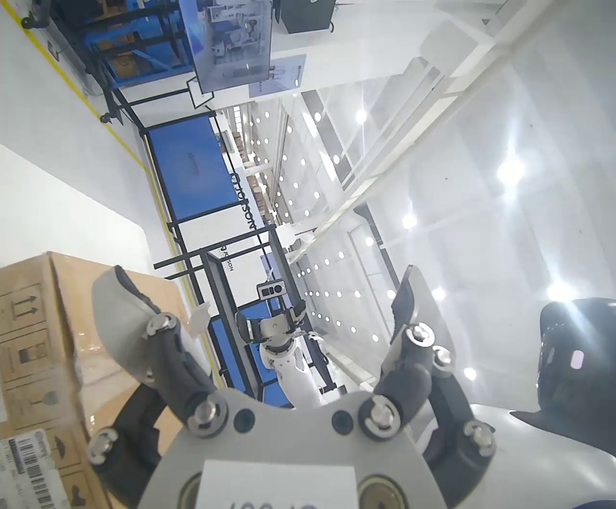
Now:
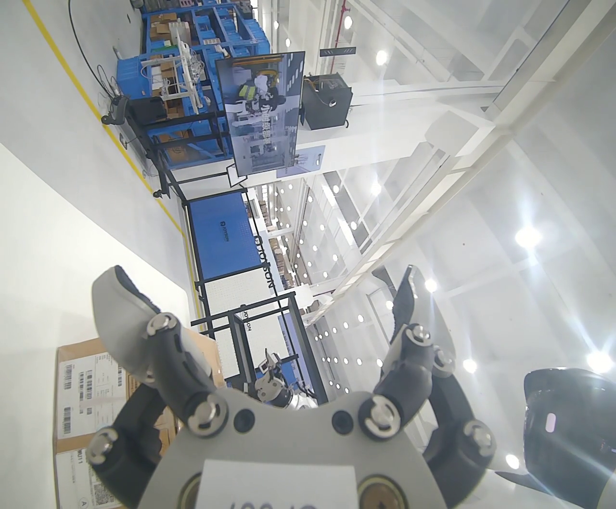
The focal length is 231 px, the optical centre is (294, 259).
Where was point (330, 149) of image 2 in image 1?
[311, 59]
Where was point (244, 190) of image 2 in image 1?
[212, 113]
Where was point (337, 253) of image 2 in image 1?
[318, 190]
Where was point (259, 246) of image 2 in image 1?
[236, 184]
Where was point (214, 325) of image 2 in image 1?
[193, 264]
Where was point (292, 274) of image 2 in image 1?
[273, 213]
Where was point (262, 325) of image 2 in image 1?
[243, 264]
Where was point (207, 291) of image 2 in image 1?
[182, 232]
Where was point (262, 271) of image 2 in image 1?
[240, 209]
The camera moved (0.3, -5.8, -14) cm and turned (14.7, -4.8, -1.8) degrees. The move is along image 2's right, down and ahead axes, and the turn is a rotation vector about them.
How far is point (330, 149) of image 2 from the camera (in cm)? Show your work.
Same point in image 1: (311, 59)
Lens distortion: too large to triangulate
Depth ≈ 396.5 cm
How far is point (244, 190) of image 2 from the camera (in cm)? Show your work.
Same point in image 1: (212, 113)
Lens distortion: small
Corrected for the turn = (212, 113) rotated by (-14.7, 4.8, 1.8) degrees = (244, 186)
Shift in y = 186 - 190 = -4 px, too small to triangulate
Depth ≈ 408.6 cm
